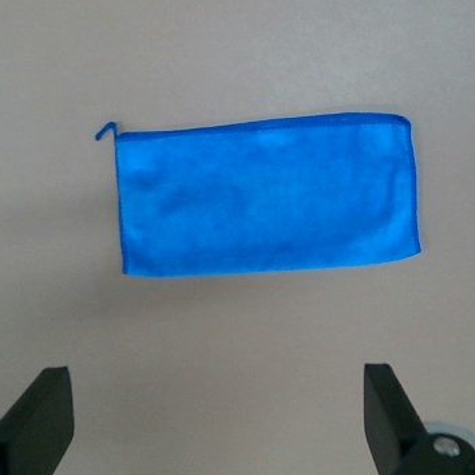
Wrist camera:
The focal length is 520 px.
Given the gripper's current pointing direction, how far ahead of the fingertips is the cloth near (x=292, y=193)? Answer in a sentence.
The axial distance from the jaws to the cloth near (x=292, y=193) is 359 mm.
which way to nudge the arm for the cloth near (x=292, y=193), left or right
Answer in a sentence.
The side of the gripper that the cloth near (x=292, y=193) is on is the right.
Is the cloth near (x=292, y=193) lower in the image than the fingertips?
No.
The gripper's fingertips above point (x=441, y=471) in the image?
Yes.
